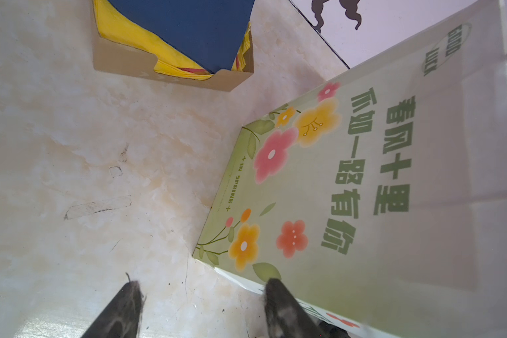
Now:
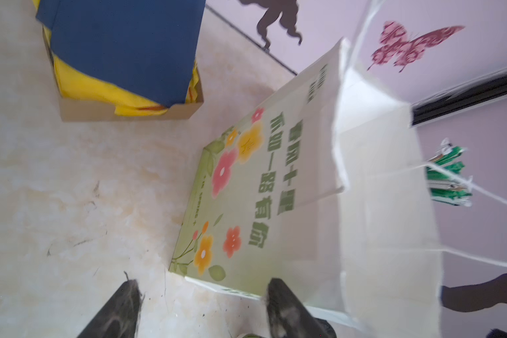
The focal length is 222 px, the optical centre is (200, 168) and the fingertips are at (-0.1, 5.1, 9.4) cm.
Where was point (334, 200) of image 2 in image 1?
out of view
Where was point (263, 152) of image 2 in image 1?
[340, 135]
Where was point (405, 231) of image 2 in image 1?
out of view
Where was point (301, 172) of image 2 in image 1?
[420, 162]
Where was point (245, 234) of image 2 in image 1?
[315, 232]
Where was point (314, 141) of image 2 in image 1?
[453, 122]
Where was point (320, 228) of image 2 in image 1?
[482, 244]
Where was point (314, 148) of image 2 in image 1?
[455, 131]
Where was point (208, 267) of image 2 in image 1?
[252, 262]
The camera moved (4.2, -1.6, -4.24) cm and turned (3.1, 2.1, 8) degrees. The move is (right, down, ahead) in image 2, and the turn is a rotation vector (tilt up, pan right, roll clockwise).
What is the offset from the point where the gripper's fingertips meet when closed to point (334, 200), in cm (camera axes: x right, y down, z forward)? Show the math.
In image 1: out of view, so can't triangulate
Estimated depth ≈ 13.3 cm
Right of the camera = (x - centre x) × depth / focal length = (334 - 200) × 13.3 / 222 = 8.0 cm
Down from the camera = (y - centre y) × depth / focal length = (200 - 168) × 13.3 / 222 = 1.9 cm
Offset = (right, down, depth) - fingertips = (8.0, 1.9, 13.3) - (-0.1, 5.1, 9.4) = (8.1, -3.2, 3.9) cm
Would the fingertips close on that exact spot? no
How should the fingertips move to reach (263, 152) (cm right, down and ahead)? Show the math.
In image 1: (340, 135)
Lens distortion: small
With the camera's turn undone = (340, 135) rotated by (-3.1, -2.1, -8) degrees = (323, 130)
Parallax in x = 323 - 263 = 60 px
Pixels from centre = 323 - 200 = 123 px
Depth = (focal length × move right - pixels from centre × move ahead) / parallax = (222 × 4.2 - 123 × (-4.24)) / 60 = (932.4 - (-521.52)) / 60 = 1453.92 / 60 = 24.2 cm
Right of the camera ≈ 6.8 cm
Down from the camera ≈ -1.6 cm
Offset = (right, down, depth) - fingertips = (6.8, -1.6, 24.2) - (-0.1, 5.1, 9.4) = (6.9, -6.7, 14.8) cm
Would the fingertips close on that exact spot? no
